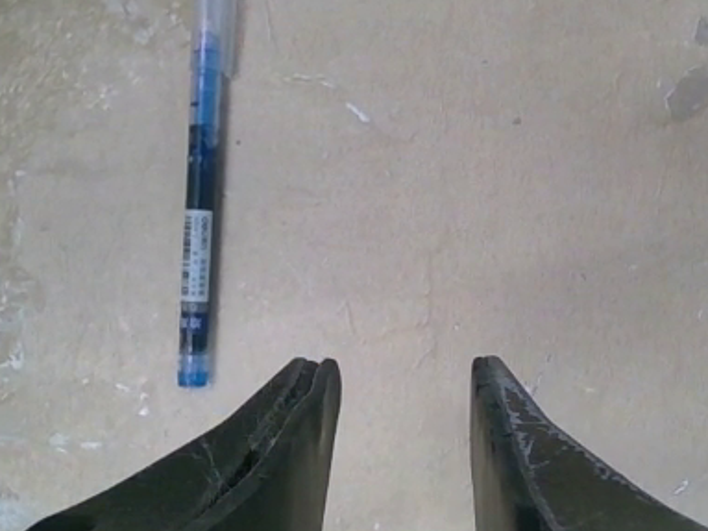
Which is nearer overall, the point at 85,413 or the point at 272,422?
the point at 272,422

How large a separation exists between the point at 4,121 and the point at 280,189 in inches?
3.74

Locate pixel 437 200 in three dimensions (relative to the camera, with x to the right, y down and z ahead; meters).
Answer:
(0.029, -0.022, 0.267)

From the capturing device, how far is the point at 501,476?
0.091 meters

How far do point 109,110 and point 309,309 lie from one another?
0.095 m

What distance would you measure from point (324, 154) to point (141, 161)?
0.201ft

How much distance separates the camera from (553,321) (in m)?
0.264

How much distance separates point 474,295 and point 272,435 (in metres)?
0.172

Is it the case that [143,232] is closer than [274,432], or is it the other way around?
[274,432]

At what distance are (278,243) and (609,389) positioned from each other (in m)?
0.122

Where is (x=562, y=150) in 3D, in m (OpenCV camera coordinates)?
(0.071, -0.039, 0.264)

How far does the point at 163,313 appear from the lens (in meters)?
0.275

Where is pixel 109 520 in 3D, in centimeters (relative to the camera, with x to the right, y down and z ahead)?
(-2.2, 2.3, 7.5)

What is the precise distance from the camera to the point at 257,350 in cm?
27.2

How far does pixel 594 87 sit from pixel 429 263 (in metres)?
0.082

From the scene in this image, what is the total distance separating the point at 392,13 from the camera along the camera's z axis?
0.268 metres

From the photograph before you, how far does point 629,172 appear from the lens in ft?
0.859

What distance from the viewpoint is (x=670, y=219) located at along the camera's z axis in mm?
261

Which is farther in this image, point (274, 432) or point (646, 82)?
point (646, 82)

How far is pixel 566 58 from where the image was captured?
26.3 cm

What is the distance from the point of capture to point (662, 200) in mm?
261
